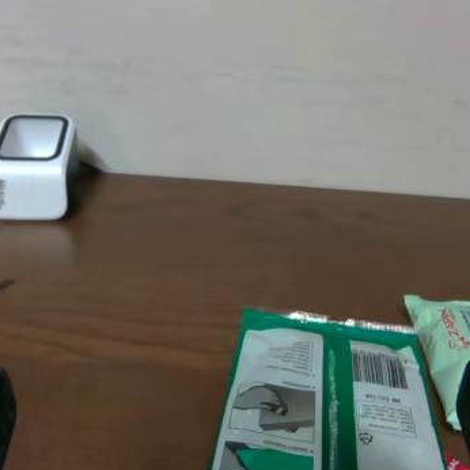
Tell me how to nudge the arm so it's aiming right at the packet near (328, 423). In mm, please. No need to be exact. right: 60, down: 141
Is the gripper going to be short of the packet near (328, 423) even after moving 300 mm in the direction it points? No
